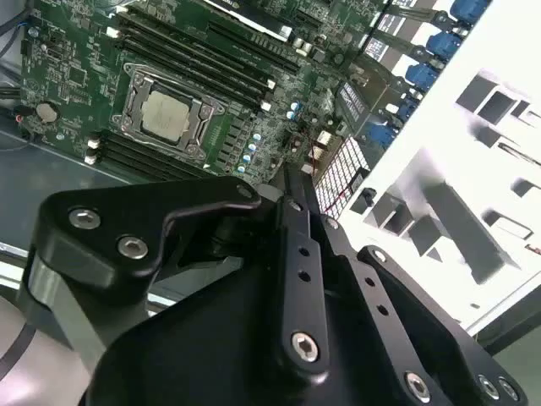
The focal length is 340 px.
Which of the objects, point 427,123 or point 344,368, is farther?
point 427,123

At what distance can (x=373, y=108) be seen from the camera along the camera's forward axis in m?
0.222

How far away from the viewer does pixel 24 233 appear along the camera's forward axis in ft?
0.871

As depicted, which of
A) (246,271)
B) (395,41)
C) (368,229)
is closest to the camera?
(246,271)

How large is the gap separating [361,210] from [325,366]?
0.163 meters

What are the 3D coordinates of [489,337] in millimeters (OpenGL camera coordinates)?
(1231, -767, -1847)

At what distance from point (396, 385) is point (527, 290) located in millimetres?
550

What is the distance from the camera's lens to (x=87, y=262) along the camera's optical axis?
68 mm

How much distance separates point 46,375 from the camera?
378mm

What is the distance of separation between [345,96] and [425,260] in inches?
11.02

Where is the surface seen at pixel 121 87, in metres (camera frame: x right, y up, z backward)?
(-0.146, 0.111, -0.328)

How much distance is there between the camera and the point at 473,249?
1.004 feet

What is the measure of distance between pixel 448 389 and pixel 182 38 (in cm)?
31.8

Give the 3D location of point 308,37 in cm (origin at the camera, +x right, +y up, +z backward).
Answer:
(3.5, 14.5, -29.7)

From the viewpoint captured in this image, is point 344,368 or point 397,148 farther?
point 397,148

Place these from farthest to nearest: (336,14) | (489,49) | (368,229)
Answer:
(368,229) → (336,14) → (489,49)

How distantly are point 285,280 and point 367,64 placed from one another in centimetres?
24.0

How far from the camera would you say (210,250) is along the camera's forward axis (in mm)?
110

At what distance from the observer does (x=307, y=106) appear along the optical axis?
333mm

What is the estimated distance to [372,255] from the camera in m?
0.119

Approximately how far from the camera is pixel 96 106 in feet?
1.113

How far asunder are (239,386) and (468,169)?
1.298 feet
